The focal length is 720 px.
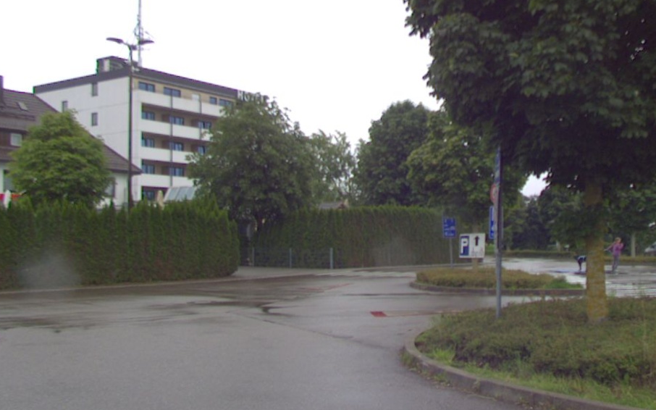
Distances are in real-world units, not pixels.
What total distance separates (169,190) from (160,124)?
7230mm

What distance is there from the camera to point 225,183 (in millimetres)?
36680

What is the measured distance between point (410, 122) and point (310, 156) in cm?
1385

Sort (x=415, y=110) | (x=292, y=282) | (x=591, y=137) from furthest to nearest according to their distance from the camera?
(x=415, y=110) → (x=292, y=282) → (x=591, y=137)

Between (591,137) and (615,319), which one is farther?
(615,319)

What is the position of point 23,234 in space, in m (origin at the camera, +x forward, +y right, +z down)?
(26.07, -10.53, 1.01)

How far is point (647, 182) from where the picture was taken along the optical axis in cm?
822

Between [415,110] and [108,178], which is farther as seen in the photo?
[415,110]

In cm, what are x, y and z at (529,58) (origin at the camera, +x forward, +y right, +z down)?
(676, 193, -135)

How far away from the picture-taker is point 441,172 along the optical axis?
21.8 metres

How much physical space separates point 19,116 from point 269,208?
27874mm

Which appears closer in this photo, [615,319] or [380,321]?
[615,319]

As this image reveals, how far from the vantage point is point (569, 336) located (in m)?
7.20

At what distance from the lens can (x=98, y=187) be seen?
97.8 ft

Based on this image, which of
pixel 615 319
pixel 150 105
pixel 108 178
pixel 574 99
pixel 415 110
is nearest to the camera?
pixel 574 99

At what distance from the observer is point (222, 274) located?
1182 inches

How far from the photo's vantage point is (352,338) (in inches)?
417

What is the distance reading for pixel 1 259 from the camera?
25.6 m

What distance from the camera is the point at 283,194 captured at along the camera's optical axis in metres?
35.7

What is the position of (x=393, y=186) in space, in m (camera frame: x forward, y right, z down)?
(49.18, 4.55, -1.20)

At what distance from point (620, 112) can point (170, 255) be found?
78.5 ft

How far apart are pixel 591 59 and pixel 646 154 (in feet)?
4.83

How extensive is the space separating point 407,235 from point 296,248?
7.18 metres
